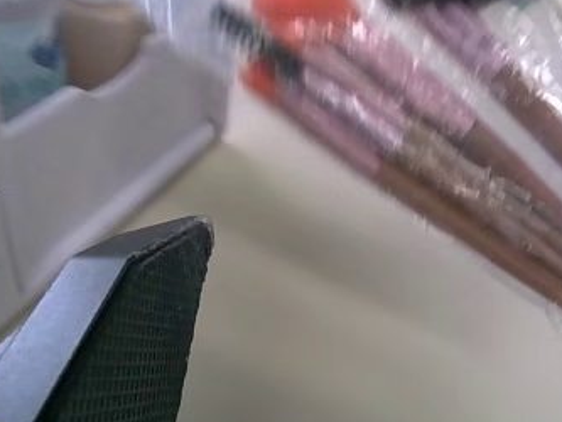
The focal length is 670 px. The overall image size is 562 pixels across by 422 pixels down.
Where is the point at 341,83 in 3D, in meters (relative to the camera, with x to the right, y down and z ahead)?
(0.013, -0.027, 0.141)

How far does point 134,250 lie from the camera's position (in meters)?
0.082

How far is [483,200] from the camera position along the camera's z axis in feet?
0.480

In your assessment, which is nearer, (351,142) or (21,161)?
(351,142)

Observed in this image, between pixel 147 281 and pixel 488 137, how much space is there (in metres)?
0.094

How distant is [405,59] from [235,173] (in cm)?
15.8

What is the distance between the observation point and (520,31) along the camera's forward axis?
16.6 centimetres

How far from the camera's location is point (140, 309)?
0.078 m

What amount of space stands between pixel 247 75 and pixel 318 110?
1.7cm

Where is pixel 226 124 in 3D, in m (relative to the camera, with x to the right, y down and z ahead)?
(-0.024, -0.040, 0.311)

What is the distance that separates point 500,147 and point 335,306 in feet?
0.367

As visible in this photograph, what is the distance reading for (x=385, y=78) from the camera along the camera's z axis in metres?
0.142

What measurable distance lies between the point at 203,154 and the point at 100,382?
0.236m

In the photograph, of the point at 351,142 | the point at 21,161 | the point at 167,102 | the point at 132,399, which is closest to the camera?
the point at 132,399

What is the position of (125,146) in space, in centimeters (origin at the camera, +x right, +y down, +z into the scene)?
(-5.5, -2.4, 24.9)

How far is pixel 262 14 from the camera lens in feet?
0.474

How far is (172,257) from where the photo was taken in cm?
8.8

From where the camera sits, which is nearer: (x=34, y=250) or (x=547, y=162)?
(x=547, y=162)

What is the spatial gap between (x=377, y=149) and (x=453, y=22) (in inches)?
1.57

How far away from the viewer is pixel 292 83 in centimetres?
14.1

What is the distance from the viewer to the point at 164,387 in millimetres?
84

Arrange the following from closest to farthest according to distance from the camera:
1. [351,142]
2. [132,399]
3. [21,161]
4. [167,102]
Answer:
[132,399], [351,142], [21,161], [167,102]
